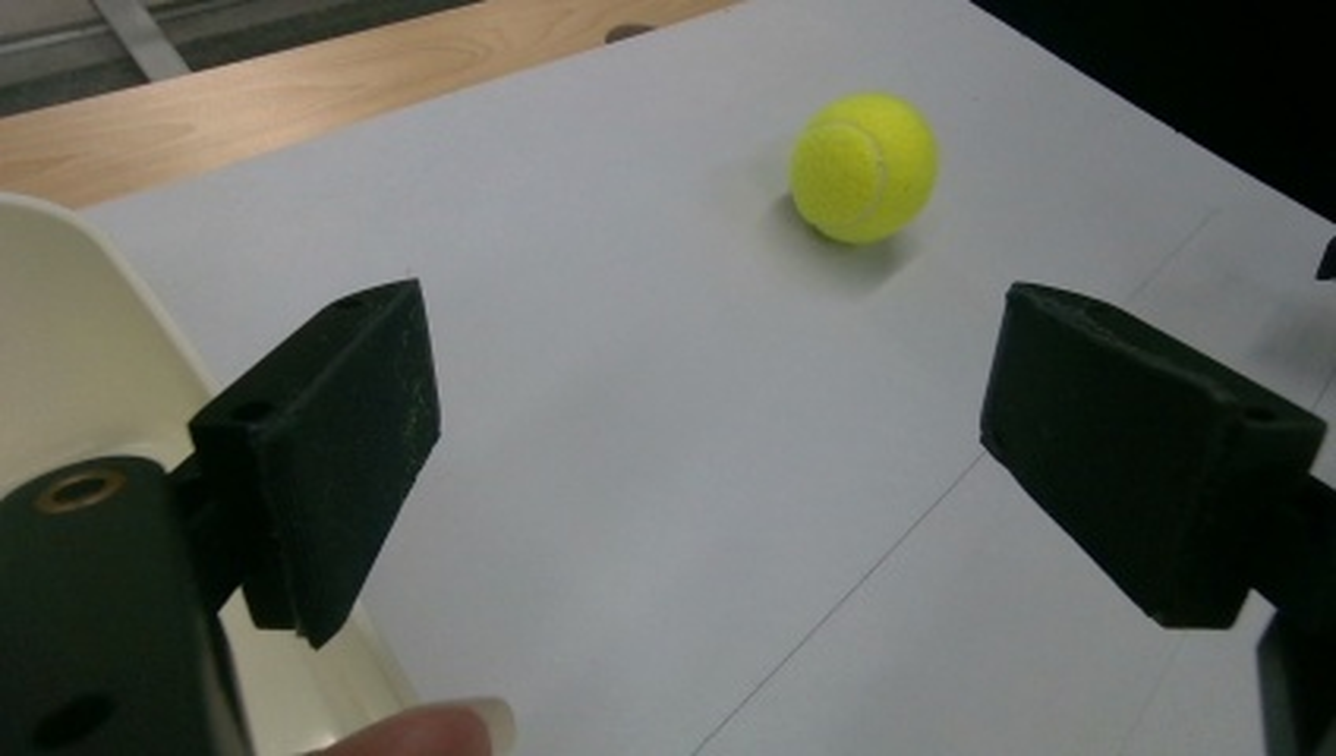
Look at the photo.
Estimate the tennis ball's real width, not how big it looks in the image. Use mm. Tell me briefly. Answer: The real-world width of the tennis ball is close to 61 mm.
